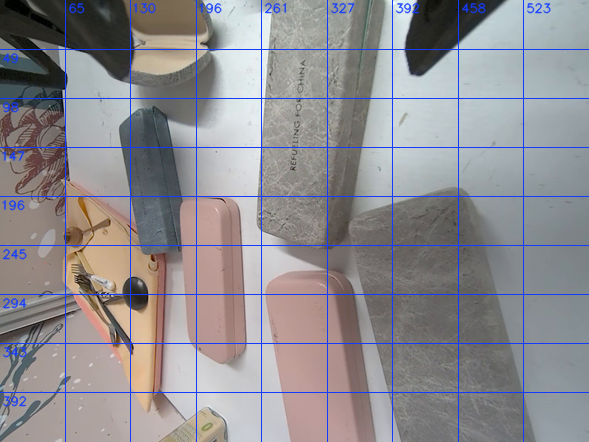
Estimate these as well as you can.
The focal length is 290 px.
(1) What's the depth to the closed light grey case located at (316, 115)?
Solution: about 189 mm
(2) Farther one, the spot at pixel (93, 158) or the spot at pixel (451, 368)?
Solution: the spot at pixel (93, 158)
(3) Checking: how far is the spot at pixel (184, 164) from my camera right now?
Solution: about 337 mm
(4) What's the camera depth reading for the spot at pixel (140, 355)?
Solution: about 449 mm
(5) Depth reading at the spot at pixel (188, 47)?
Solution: about 294 mm
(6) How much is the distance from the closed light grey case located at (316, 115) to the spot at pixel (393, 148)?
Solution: about 55 mm
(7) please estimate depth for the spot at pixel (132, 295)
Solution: about 428 mm
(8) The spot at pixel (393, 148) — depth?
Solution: about 198 mm
